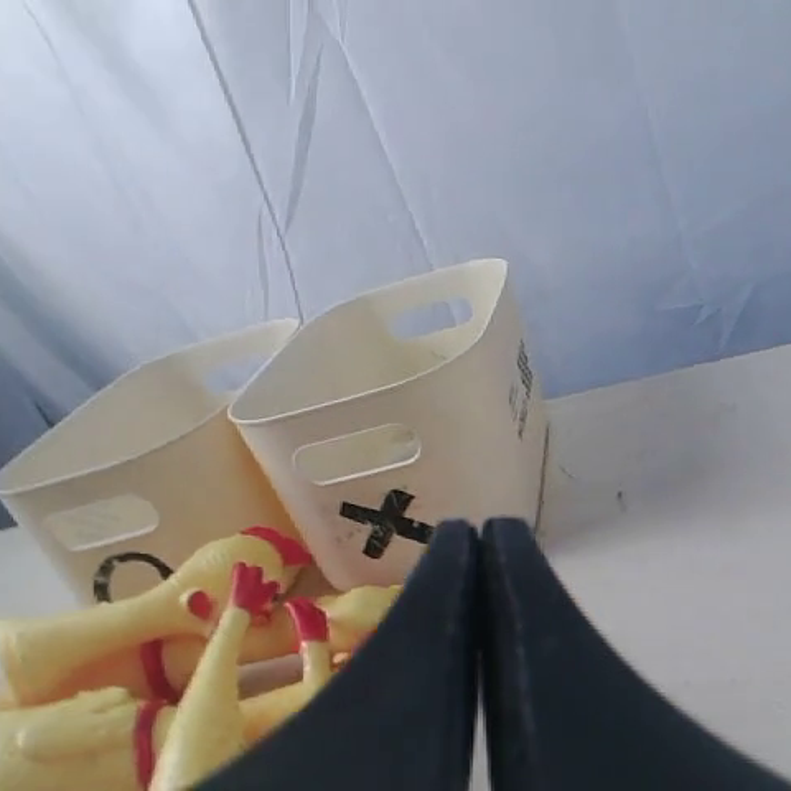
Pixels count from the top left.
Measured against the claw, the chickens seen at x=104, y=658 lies left.
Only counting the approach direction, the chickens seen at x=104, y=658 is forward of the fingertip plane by 25.8 centimeters.
